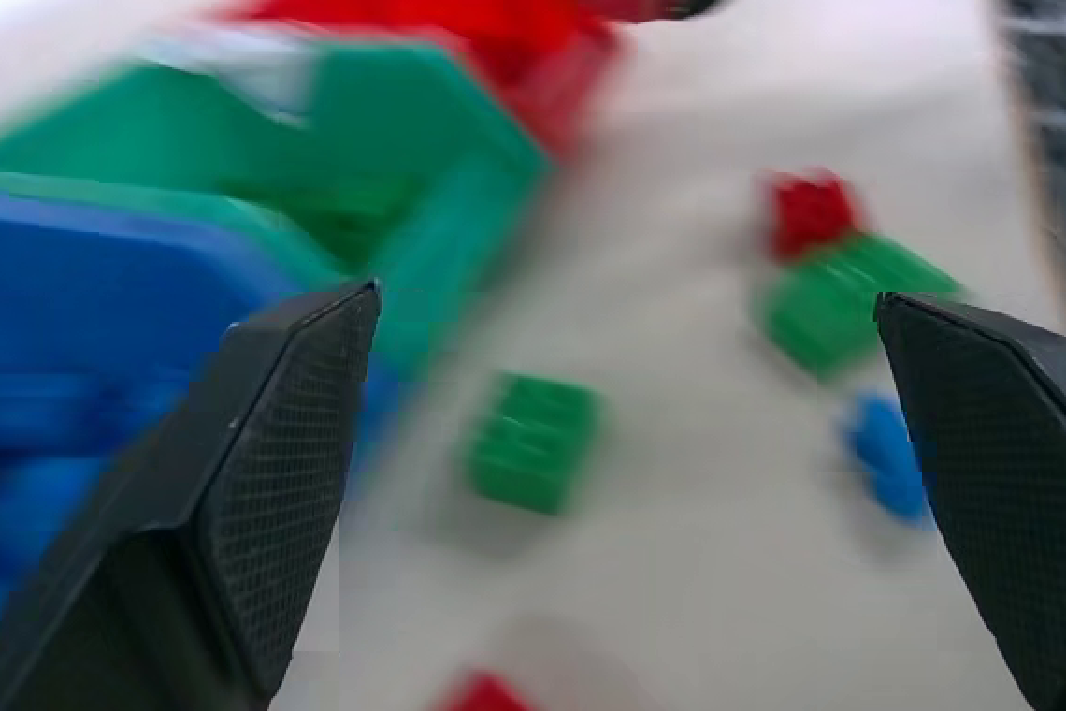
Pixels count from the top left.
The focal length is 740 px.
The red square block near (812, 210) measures 0.034m across.
